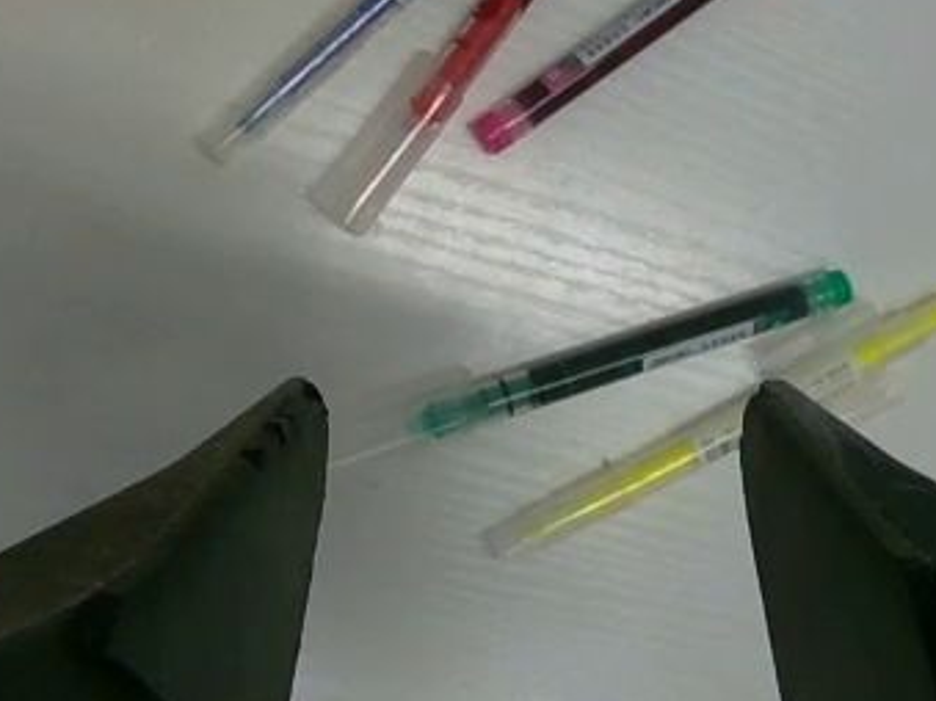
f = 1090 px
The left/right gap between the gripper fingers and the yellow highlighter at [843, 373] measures 77 millimetres right.
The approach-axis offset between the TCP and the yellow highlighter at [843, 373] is 73 millimetres.
